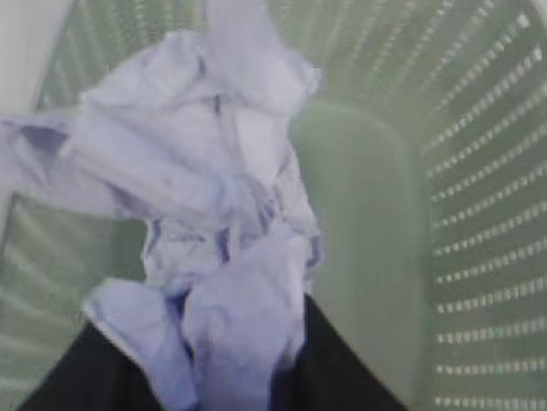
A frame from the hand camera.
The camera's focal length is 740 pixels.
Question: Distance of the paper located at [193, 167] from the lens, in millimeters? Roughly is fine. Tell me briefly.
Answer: 97 mm or so.

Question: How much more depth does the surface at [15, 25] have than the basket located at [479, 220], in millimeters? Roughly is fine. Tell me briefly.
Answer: Just about 41 mm.

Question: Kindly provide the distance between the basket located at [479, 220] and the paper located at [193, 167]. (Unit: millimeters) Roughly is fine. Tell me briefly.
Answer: 187 mm or so.

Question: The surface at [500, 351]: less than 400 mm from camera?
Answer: yep

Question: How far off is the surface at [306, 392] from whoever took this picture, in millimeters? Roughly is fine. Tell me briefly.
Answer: Around 91 mm.

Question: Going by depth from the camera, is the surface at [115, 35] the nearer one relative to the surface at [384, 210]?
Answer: yep

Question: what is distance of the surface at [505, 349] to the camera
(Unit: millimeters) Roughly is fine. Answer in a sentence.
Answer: The camera is 242 mm from the surface at [505, 349].

